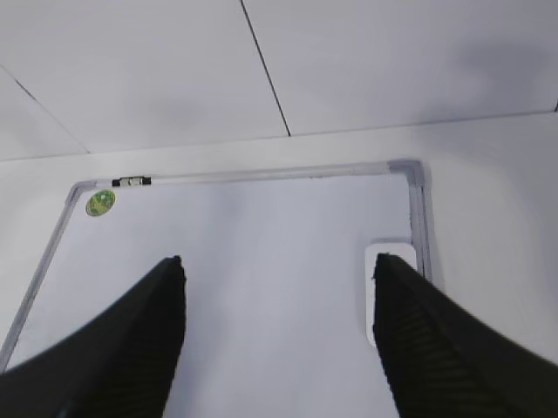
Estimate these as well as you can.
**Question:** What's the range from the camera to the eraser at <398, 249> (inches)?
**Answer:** It's about 22.1 in away.

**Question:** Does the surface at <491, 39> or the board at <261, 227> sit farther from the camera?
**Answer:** The board at <261, 227> is more distant.

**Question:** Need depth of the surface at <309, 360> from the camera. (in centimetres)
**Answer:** Roughly 51.7 cm.

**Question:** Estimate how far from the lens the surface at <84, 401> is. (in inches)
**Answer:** Roughly 2.4 in from the viewpoint.

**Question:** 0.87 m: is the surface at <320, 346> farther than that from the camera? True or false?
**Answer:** False

